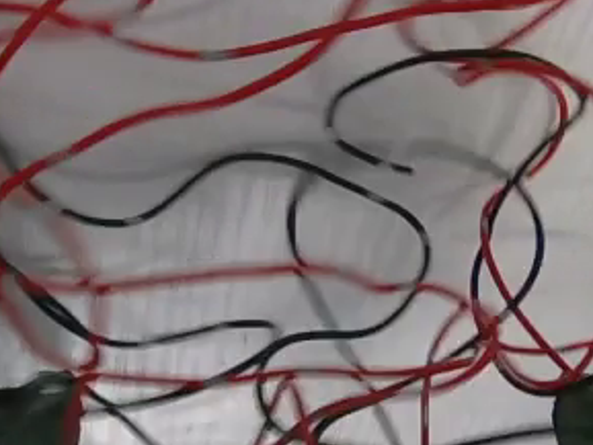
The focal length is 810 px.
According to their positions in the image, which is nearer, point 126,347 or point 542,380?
point 126,347

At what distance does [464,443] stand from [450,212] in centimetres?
7.2

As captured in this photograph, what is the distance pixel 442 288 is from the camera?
169mm

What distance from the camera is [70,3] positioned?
0.394ft

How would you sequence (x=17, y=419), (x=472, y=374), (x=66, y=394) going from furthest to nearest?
(x=472, y=374)
(x=66, y=394)
(x=17, y=419)

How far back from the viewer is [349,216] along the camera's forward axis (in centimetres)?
15.3

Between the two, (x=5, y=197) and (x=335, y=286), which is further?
(x=335, y=286)

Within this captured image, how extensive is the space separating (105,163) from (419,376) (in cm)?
8.9

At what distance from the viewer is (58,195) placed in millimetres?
135

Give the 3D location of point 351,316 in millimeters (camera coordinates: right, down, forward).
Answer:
(12, 20, 167)

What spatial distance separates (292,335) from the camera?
0.165 m

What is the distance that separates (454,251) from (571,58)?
0.043 metres

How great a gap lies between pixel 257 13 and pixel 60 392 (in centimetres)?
7.2

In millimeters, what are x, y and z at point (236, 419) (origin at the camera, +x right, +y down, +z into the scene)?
(-13, 43, 173)

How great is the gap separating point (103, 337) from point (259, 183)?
4.2 centimetres

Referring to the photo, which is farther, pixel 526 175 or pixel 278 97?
pixel 526 175

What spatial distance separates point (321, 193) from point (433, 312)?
0.140ft

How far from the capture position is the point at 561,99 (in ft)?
0.500

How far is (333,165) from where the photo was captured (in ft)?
0.481

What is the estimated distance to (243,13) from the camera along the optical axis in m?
0.128

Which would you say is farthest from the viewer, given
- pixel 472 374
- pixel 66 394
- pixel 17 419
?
pixel 472 374

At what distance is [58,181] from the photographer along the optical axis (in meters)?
0.134

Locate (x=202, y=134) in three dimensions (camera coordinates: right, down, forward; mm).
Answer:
(-16, -14, 136)
